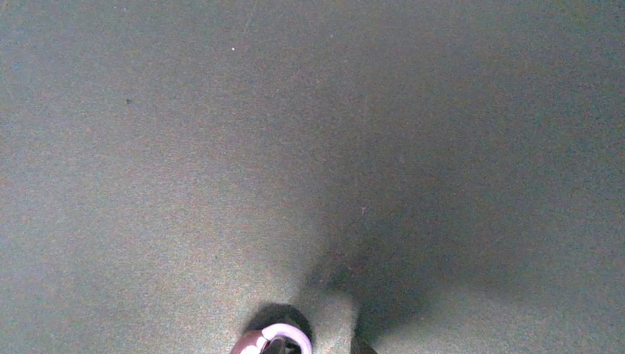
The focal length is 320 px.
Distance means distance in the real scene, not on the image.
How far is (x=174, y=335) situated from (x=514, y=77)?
14.7 cm

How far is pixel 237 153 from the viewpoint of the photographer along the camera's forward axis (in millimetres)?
111

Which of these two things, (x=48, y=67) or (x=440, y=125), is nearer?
(x=440, y=125)

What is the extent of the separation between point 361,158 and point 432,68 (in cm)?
3.5

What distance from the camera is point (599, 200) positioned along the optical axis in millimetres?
94

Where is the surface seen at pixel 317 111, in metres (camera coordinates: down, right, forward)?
(-0.022, 0.003, 0.105)

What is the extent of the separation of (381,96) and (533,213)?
0.059 m

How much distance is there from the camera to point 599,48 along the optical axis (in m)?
0.091

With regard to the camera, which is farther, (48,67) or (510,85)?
(48,67)

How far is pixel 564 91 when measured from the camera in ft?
0.306

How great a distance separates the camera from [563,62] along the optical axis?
0.304ft

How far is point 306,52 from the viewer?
0.342 feet

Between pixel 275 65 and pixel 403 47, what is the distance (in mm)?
42

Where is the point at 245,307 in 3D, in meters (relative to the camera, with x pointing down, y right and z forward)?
(0.047, -0.023, 0.115)

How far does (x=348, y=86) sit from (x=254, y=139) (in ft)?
0.118

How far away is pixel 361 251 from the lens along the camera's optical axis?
4.20 inches

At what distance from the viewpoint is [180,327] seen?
0.120 meters

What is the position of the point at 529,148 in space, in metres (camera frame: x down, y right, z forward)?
(-0.009, 0.067, 0.096)

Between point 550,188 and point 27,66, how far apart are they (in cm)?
18.9

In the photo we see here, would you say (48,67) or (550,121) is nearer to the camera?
(550,121)

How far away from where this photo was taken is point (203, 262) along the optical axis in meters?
0.116
